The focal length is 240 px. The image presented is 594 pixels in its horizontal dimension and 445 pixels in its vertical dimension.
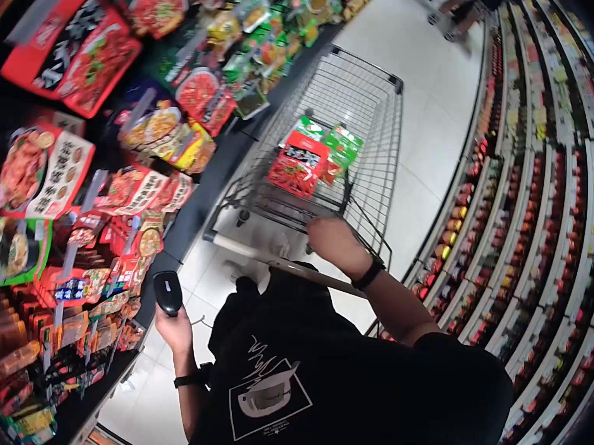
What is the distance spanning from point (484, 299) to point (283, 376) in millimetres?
1277

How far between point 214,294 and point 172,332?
107.1cm

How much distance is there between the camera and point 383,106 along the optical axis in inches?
38.10

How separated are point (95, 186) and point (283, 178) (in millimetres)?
784

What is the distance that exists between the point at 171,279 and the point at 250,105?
951mm

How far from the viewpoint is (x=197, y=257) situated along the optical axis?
138.5 cm

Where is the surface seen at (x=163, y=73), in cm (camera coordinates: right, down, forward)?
(-32.1, -37.0, 43.0)

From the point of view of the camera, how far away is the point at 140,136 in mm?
502

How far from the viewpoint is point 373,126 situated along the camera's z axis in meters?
1.02

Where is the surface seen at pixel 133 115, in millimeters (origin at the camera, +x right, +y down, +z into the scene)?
(-315, -212, 348)

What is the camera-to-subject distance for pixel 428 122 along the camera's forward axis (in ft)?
5.56

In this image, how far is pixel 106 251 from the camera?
656 millimetres

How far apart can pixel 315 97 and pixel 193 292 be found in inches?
54.40

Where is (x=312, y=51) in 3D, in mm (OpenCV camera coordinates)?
(122, -1093, 1231)

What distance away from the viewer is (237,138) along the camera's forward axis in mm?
1343

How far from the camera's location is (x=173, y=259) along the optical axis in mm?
1326

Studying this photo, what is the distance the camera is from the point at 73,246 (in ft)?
1.18
